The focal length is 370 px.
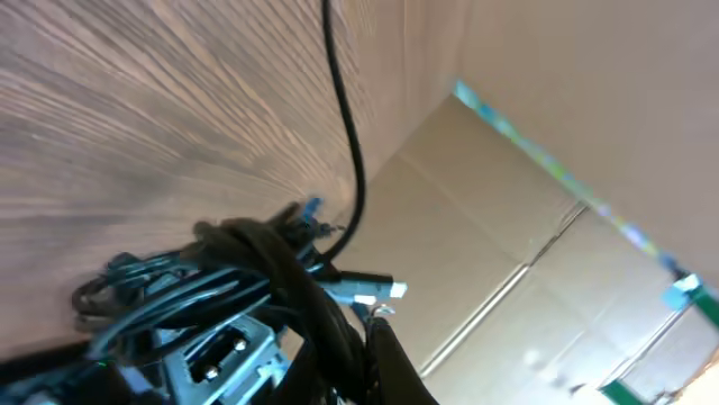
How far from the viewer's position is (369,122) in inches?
26.32

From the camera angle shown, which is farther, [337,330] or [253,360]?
[253,360]

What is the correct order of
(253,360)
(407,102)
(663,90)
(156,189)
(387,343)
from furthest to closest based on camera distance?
(407,102) → (663,90) → (156,189) → (253,360) → (387,343)

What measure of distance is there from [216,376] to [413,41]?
0.523m

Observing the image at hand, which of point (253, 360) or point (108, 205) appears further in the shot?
point (108, 205)

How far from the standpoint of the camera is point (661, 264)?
0.859 m

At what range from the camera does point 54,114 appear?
0.745ft

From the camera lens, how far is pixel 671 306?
84.5 cm

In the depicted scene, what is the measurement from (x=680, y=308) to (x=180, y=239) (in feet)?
3.486

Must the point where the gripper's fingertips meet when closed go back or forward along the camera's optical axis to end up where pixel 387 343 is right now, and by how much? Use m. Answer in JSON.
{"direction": "back", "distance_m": 0.021}

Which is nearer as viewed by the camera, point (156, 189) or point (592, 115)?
point (156, 189)

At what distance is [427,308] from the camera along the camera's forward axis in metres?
0.928

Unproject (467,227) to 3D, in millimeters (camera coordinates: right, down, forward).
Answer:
(274, 64, 936)

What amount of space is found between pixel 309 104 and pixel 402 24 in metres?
0.175

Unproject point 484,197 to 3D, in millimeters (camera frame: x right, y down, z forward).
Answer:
(318, -14, 939)

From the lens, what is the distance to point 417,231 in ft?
3.133

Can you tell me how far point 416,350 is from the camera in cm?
92.1

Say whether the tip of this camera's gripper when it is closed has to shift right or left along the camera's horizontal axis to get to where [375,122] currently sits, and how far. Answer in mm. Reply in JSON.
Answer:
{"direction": "right", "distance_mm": 29}

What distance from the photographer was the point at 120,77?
0.242 m

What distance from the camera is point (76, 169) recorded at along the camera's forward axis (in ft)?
0.878

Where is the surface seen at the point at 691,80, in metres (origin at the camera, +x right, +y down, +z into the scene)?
(0.409, -0.151, 0.447)

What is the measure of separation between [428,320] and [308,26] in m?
0.773

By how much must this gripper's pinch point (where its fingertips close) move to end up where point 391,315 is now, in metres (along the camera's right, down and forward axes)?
(0.079, 0.256, 0.845)

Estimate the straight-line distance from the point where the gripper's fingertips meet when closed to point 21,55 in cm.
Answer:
23.3

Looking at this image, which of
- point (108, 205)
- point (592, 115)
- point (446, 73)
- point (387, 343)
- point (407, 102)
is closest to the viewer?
point (387, 343)

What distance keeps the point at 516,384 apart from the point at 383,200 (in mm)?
554

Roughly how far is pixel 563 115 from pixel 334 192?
0.488m
